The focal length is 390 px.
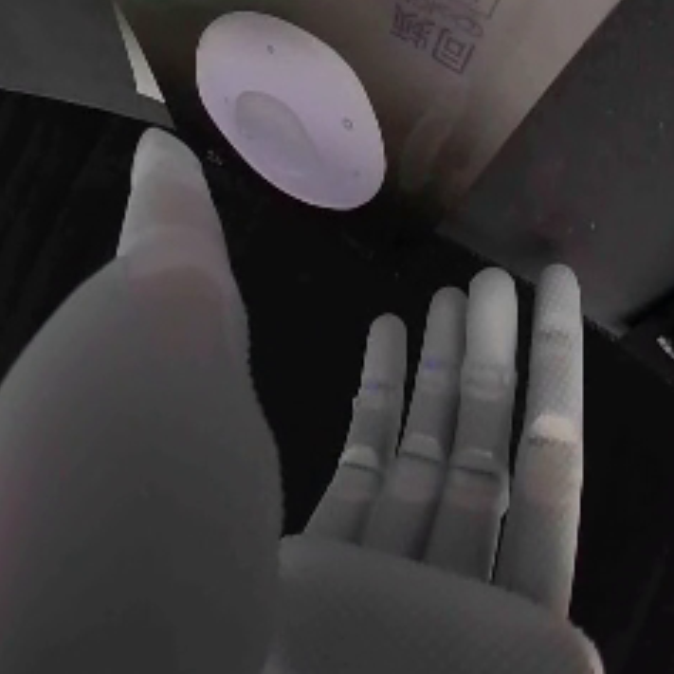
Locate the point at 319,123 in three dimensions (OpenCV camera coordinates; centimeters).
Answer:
(-0.5, -5.9, 12.7)

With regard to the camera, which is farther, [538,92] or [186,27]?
[186,27]

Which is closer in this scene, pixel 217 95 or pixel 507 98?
pixel 507 98

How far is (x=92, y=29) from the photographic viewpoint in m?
0.146

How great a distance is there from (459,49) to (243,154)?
0.113m

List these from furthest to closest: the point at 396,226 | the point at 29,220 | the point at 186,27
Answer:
the point at 29,220
the point at 396,226
the point at 186,27

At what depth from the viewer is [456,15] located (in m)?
0.074

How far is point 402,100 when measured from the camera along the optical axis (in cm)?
10.4

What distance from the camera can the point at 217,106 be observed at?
0.145 m

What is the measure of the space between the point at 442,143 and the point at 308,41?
0.046m

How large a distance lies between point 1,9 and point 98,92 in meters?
0.080

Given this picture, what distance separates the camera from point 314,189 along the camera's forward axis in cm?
16.2

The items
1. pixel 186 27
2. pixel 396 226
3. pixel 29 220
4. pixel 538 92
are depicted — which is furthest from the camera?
pixel 29 220

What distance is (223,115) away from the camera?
148 mm

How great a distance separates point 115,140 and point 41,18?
22.29 inches

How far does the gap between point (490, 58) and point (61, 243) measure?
2.452 feet

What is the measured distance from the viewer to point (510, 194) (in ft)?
0.438

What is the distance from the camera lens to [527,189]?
127 millimetres

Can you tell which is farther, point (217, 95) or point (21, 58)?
point (21, 58)

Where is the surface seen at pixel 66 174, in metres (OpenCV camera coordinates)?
(-0.527, -0.270, 0.623)

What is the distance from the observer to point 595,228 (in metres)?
0.122

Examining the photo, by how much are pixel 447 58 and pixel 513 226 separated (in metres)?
0.077

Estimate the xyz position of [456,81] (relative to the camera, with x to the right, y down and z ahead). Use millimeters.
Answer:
(32, -51, 89)
